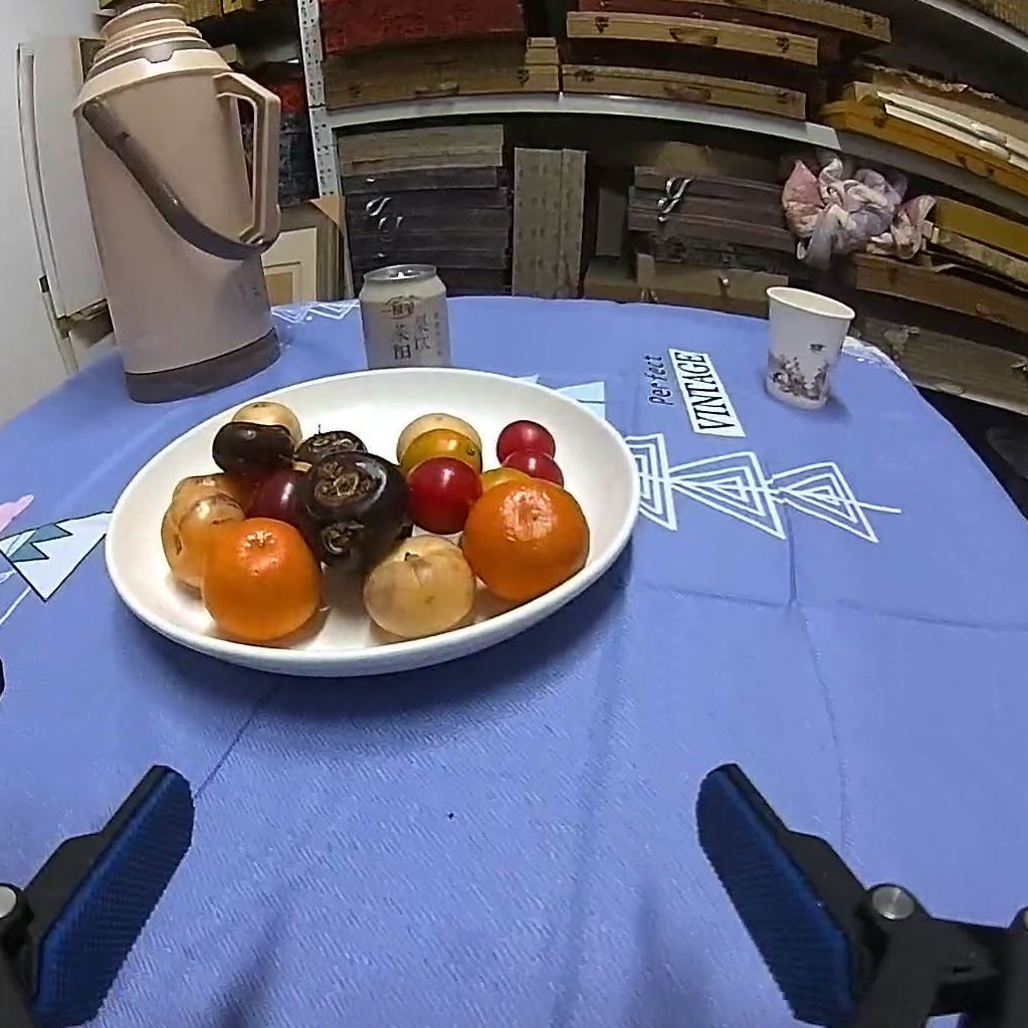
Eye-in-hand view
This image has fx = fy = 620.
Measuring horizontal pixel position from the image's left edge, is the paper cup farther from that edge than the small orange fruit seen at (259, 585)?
yes
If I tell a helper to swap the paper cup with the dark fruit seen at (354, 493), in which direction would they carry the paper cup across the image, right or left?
left
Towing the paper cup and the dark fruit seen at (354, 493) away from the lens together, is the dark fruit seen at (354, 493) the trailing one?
yes
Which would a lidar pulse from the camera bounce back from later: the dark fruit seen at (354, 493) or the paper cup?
the paper cup
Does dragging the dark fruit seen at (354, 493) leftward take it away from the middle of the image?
yes
